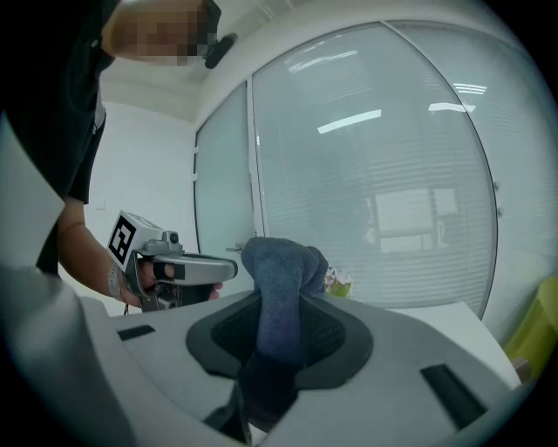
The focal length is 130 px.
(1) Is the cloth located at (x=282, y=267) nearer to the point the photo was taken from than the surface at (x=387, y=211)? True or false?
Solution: true
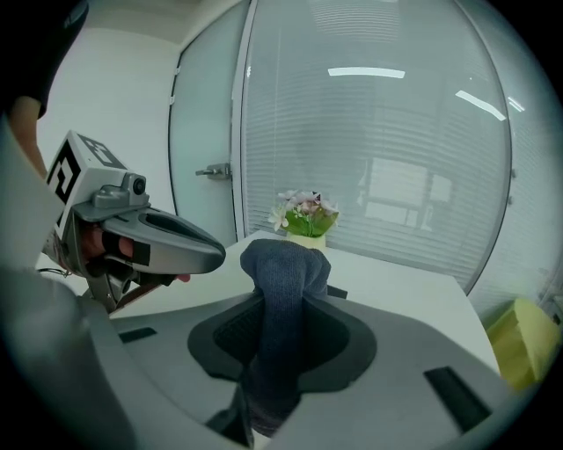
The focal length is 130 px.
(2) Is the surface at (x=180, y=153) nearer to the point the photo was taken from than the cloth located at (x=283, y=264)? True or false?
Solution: false
